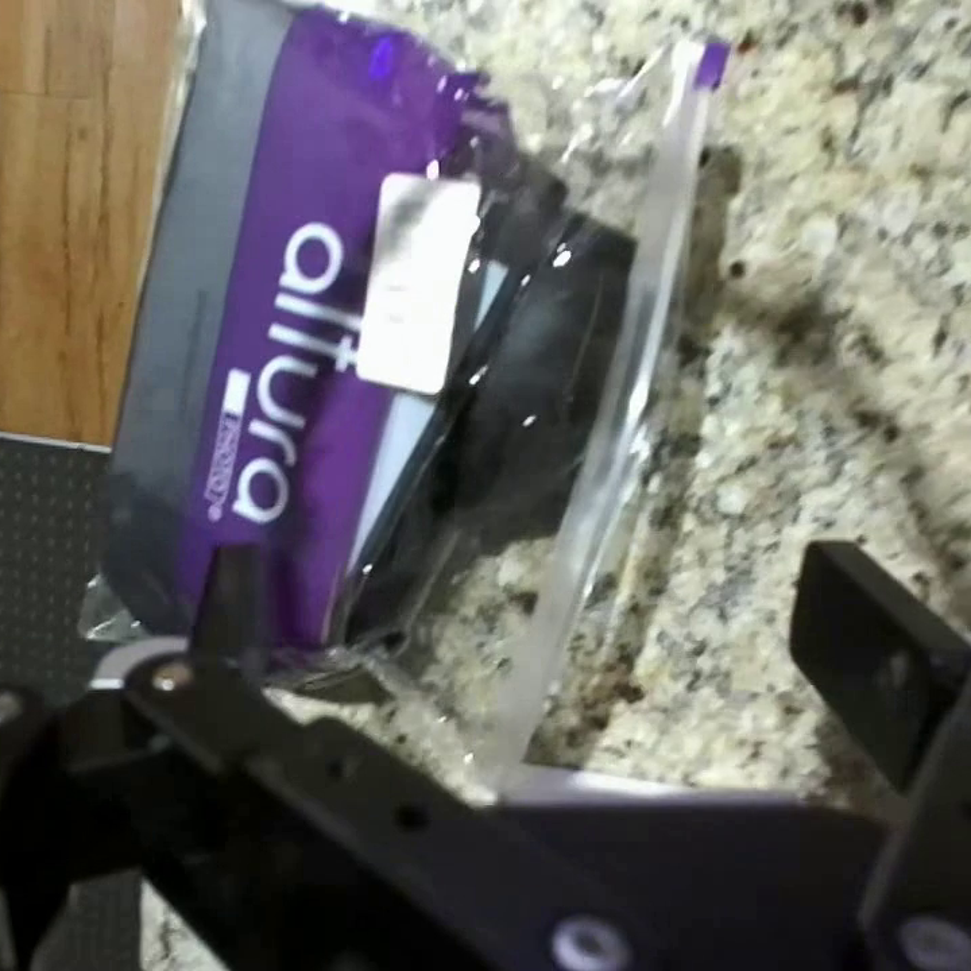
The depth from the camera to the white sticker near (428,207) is 241 mm.
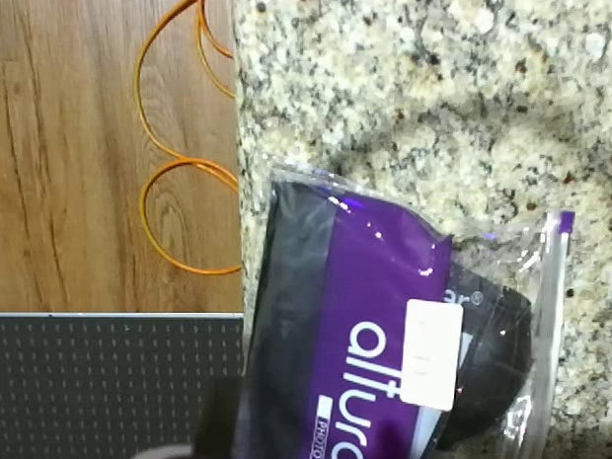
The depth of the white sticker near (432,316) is 335 mm.
